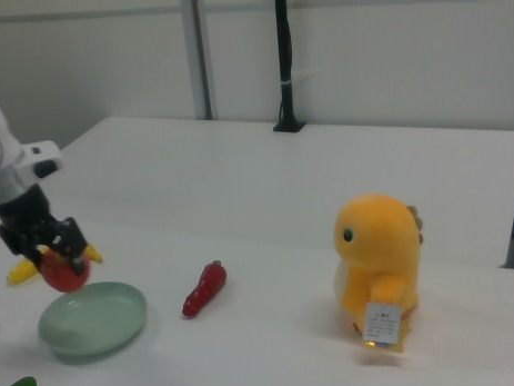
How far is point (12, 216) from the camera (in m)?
0.974
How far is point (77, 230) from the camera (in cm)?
101.4
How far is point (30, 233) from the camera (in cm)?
103.1
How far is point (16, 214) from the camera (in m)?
0.971
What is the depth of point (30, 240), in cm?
104.7
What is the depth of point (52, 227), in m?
1.006
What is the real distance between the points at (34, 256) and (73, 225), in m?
0.120
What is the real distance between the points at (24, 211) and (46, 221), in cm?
3.8
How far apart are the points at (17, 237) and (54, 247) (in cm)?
9.1
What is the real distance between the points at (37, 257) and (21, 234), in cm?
7.3
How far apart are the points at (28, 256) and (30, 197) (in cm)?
14.0
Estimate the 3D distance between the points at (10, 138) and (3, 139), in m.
0.018
